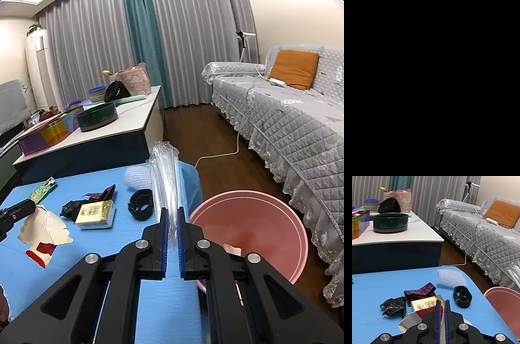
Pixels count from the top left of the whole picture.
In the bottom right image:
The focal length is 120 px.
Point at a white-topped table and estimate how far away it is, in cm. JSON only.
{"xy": [375, 238], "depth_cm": 33.0}
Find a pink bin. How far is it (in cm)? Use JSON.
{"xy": [510, 311], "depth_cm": 46.6}
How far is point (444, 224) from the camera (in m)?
1.599
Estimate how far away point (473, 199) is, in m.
2.076
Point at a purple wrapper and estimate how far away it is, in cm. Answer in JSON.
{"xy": [421, 291], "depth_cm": 30.2}
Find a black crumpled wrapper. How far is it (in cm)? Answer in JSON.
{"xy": [393, 306], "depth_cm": 23.5}
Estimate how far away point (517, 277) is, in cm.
21.0
